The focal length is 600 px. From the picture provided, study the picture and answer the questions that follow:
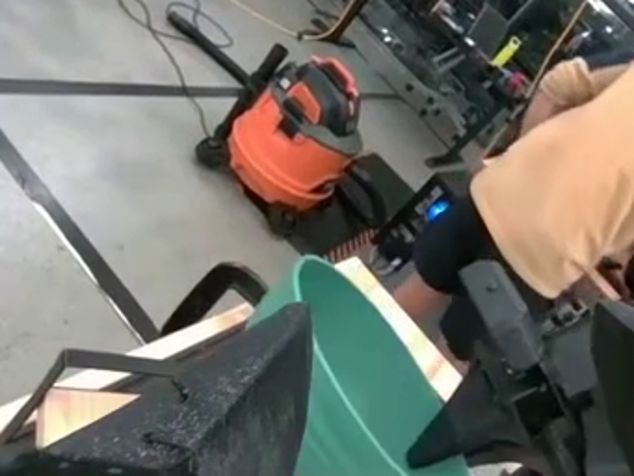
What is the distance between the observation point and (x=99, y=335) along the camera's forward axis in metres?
1.544

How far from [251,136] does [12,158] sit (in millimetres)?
748

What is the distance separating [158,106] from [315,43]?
6.111 feet

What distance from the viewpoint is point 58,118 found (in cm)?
201.1

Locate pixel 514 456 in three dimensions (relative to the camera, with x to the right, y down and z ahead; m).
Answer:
(0.113, 0.126, 0.336)

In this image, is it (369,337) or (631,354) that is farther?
(369,337)

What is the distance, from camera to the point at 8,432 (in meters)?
0.372

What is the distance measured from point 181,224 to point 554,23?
2.778 metres

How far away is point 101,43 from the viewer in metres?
2.467

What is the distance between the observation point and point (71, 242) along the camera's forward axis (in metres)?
1.694

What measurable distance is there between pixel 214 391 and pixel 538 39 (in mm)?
4018

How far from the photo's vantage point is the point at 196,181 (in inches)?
87.80

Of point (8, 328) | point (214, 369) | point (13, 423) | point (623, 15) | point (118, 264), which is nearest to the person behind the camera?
point (214, 369)

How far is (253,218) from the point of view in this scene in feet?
7.481

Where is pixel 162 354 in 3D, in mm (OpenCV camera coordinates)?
(-144, 110, 600)

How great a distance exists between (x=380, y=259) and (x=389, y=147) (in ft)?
3.973

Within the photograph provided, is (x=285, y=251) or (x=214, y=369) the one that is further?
(x=285, y=251)

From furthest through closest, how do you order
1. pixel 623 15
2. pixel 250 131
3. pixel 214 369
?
pixel 623 15 → pixel 250 131 → pixel 214 369

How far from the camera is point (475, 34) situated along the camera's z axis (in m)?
3.646

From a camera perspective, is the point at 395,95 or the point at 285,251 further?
the point at 395,95

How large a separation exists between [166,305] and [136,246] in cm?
21.6

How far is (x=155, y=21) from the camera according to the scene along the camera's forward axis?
2.871 metres

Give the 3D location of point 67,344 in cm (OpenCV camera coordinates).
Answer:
(-56.8, 24.6, 148.4)
